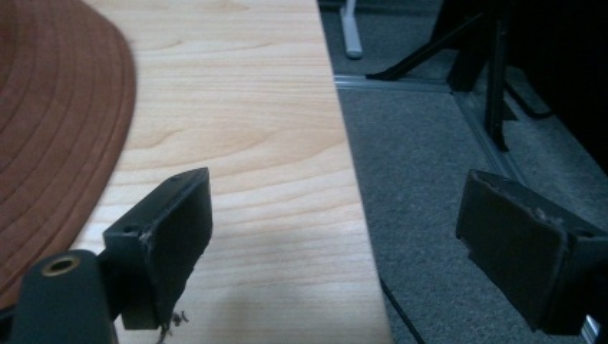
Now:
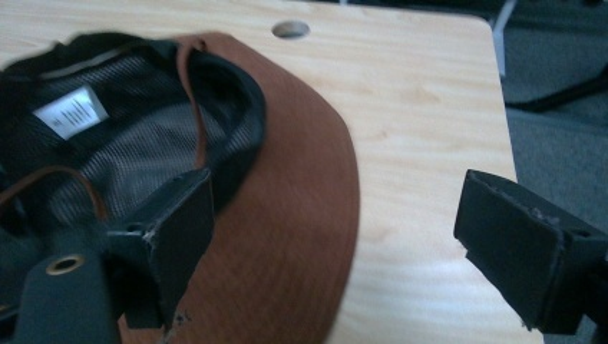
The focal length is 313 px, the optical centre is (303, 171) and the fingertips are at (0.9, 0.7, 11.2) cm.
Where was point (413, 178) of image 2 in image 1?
[211, 77]
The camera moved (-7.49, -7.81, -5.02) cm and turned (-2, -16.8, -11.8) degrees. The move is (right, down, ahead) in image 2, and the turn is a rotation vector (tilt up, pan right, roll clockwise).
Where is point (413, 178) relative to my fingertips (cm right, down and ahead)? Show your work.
Same point in image 1: (211, 77)
Lens distortion: small
Corrected for the turn = (211, 77) rotated by (2, 16.8, 11.8) degrees = (326, 61)
Parallax in y = 61 - 178 = -117 px
Pixels from centre = 61 - 171 = -110 px
Depth = (focal length * move down - pixels from centre * move ahead) / parallax = (313 * (-7.81) - (-110) * (-5.02)) / (-117) = (-2444.53 - 552.2) / (-117) = -2996.73 / (-117) = 25.6 cm
Right of the camera = (x - centre x) * depth / focal length = (413 - 303) * 25.6 / 313 = 9.0 cm
Down from the camera = (y - centre y) * depth / focal length = (178 - 171) * 25.6 / 313 = 0.6 cm
From the fingertips = (right, down, depth) - fingertips = (9.0, 0.6, 25.6) - (0.9, 0.7, 11.2) = (8.1, -0.1, 14.4) cm
Between the fingers? no
